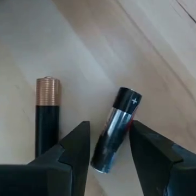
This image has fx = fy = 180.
According to the wrist camera, the dark copper-capped battery at <48, 117> sits relative to the claw's center line at 0.010 meters up.
According to the wrist camera, the silver-and-black battery at <119, 111> sits relative to the claw's center line at 0.014 meters up.
To bring the tool in line with the dark copper-capped battery at <48, 117>, nudge it left.
The off-center distance of the silver-and-black battery at <119, 111> from the gripper centerline is 0.005 meters right.
